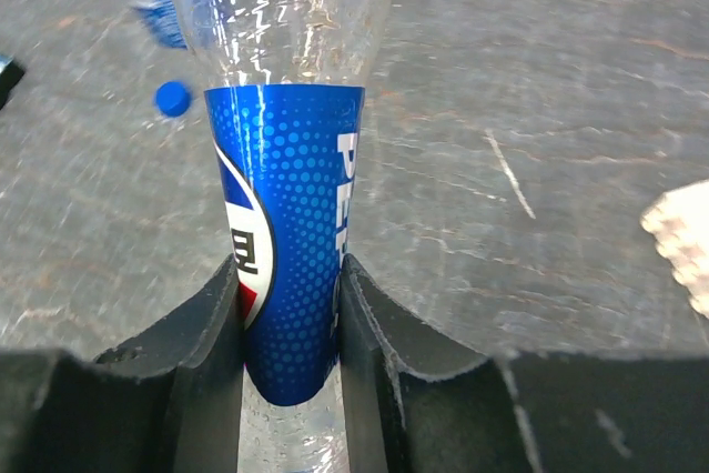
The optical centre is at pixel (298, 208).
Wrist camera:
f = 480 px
Q: What is the position of the blue label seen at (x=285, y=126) in centimeters, measured from the camera along the axes x right, y down, z forward?
A: [-0.3, -1.8, 10.5]
Q: Where is the labelled bottle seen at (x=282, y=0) located with respect to the camera? Answer as x, y, z in centimeters, with axes x right, y down, z forward.
A: [-0.3, -4.4, 10.1]
